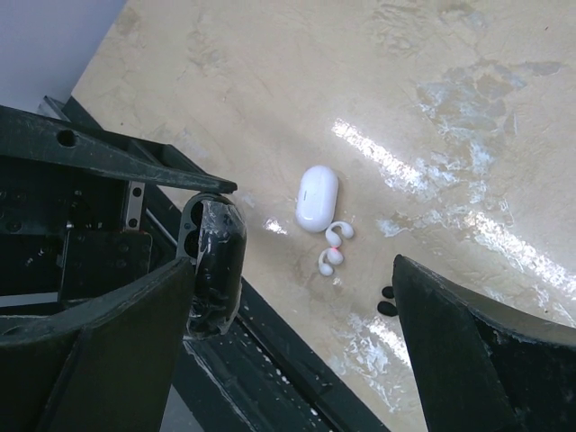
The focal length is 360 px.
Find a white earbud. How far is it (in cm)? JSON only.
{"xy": [333, 254], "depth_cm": 34.0}
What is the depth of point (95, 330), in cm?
7.6
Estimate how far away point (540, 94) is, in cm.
29.7
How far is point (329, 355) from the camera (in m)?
0.341
